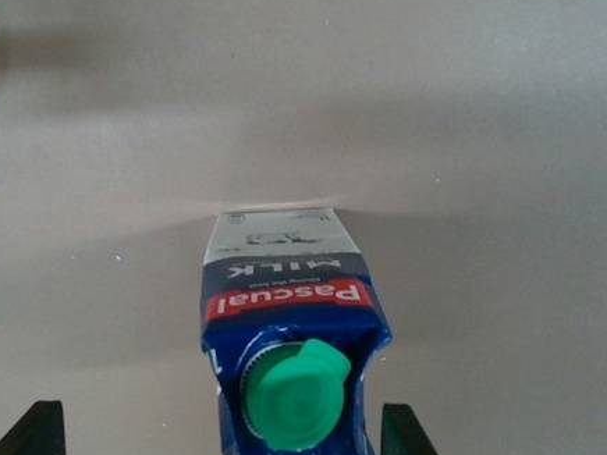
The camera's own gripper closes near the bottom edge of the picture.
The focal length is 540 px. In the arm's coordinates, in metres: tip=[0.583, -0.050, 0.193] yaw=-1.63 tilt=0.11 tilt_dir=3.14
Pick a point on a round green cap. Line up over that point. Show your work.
Round green cap: pixel (293, 397)
Where the gripper would land: (223, 423)
Error right in the picture ≈ 0.021 m
Error up in the picture ≈ 0.011 m
Picture right, in the arm's axes = (cos(yaw), sin(yaw)) = (cos(-1.63), sin(-1.63)) = (-0.059, -0.998)
Picture up, in the arm's axes = (-sin(yaw), cos(yaw)) = (0.998, -0.059)
Move = error right × picture right + error up × picture up = 0.021 × (-0.059, -0.998) + 0.011 × (0.998, -0.059) = (0.010, -0.022) m
New position = tip + move = (0.583, -0.050) + (0.010, -0.022) = (0.593, -0.072) m
Distance to move = √(0.010² + (-0.022)²) = 0.024 m
Lined up before the move (within 0.02 m)? 0.024 ≥ 0.02, so no
